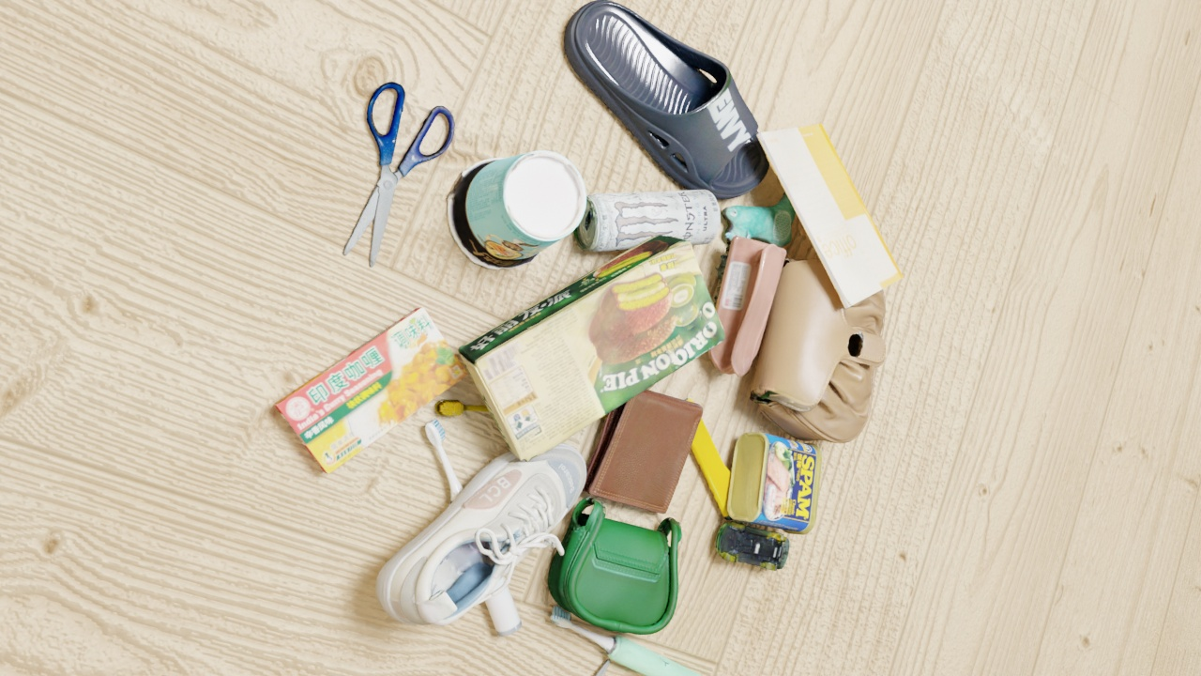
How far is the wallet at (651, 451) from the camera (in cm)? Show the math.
Opposite edges: (660, 393), (623, 504)
Physical span parallel to the image plane ≈ 12.2 cm
Apparent span = √((660 − 623)² + (504 − 393)²) = 117 px
Focal length ≈ 860 px
Distance from the camera = focal length × physical span / apparent span = 860 × 12.2 / 117 = 89.7 cm
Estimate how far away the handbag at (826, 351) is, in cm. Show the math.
Opposite edges: (820, 263), (774, 423)
Physical span parallel to the image plane ≈ 18.4 cm
Apparent span = √((820 − 774)² + (423 − 263)²) = 166 px
Distance from the camera = focal length × physical span / apparent span = 860 × 18.4 / 166 = 95.3 cm
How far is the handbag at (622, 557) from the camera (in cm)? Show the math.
Opposite edges: (550, 564), (677, 595)
Physical span parallel to the image plane ≈ 13.2 cm
Apparent span = √((677 − 550)² + (595 − 564)²) = 131 px
Distance from the camera = focal length × physical span / apparent span = 860 × 13.2 / 131 = 86.7 cm
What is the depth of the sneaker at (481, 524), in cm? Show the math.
Opposite edges: (400, 621), (575, 450)
Physical span parallel to the image plane ≈ 22.2 cm
Apparent span = √((575 − 400)² + (621 − 450)²) = 245 px
Distance from the camera = focal length × physical span / apparent span = 860 × 22.2 / 245 = 77.9 cm
